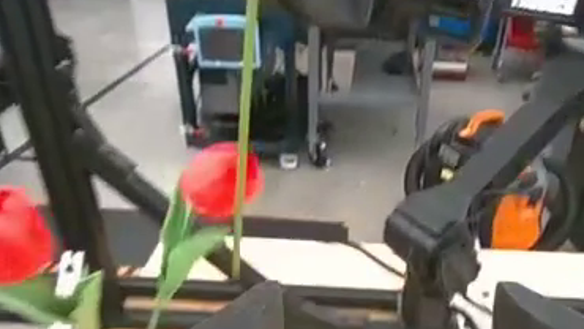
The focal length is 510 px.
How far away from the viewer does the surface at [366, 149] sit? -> 297 centimeters
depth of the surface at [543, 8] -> 44 centimeters
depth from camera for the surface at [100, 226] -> 53 centimeters
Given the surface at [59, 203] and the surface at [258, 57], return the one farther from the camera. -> the surface at [258, 57]
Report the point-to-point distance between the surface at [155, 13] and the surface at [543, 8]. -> 537 centimeters
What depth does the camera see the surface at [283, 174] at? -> 272 centimeters
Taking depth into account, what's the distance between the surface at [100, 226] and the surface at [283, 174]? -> 219 centimeters
